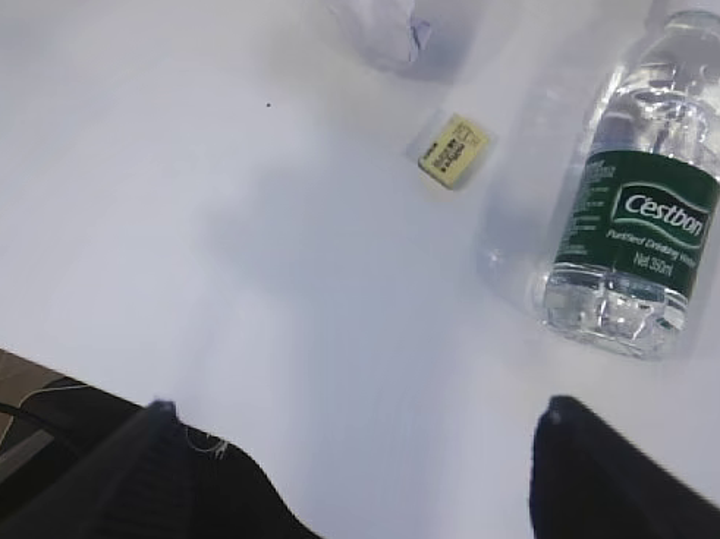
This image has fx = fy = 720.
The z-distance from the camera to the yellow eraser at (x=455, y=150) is 36.3 cm.
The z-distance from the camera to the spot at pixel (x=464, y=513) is 34.8 cm.
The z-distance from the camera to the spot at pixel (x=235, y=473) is 100.4 cm.
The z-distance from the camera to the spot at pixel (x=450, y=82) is 38.1 cm.
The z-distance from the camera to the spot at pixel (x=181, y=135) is 38.9 cm.
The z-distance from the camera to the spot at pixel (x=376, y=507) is 35.2 cm.
